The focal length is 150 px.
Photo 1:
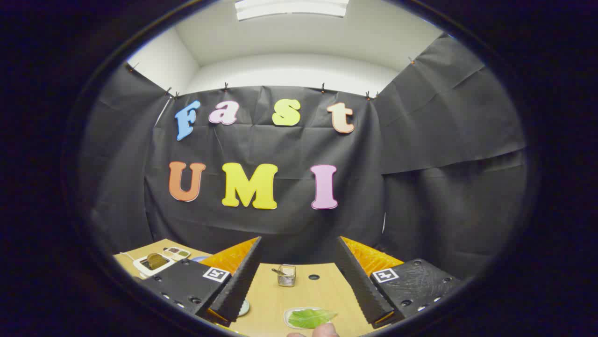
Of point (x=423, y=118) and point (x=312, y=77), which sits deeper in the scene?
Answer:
point (x=312, y=77)
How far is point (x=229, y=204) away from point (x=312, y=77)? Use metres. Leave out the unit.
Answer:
1.270
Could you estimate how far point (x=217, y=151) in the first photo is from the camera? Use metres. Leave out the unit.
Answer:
0.884
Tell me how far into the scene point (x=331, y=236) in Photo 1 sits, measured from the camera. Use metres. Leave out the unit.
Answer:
0.892
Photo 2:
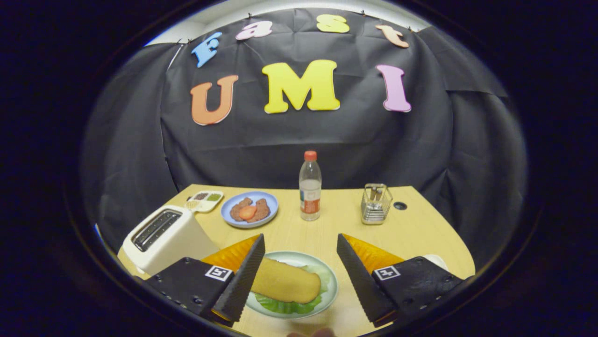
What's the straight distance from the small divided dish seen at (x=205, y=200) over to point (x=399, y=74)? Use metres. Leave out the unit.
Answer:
1.175
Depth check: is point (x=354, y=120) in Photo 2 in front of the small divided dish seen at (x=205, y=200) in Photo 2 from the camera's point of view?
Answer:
no
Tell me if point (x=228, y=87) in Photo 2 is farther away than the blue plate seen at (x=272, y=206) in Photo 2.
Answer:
yes
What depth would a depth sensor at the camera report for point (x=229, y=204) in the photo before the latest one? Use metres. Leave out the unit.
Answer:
0.854
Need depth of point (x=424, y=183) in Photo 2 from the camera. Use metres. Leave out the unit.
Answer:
0.707
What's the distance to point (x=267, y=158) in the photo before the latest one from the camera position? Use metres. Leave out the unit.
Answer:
0.920
